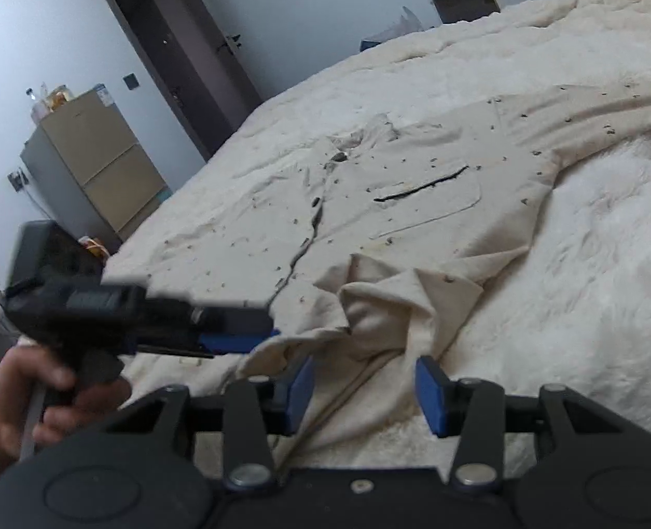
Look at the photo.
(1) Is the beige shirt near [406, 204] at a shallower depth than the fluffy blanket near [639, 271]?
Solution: no
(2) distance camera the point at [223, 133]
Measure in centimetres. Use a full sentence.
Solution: The distance from the camera to the point at [223, 133] is 300.3 cm.
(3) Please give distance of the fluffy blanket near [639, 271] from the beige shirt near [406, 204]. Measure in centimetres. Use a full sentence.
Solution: The straight-line distance between the fluffy blanket near [639, 271] and the beige shirt near [406, 204] is 23.6 cm.
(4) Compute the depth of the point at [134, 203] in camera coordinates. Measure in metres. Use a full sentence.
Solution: The point at [134, 203] appears at a camera distance of 1.486 m.
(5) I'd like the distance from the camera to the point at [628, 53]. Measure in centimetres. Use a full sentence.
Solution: Looking through the camera, the point at [628, 53] is about 37.1 cm away.
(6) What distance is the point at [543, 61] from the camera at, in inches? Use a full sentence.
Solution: Measured from the camera, the point at [543, 61] is 20.1 in away.
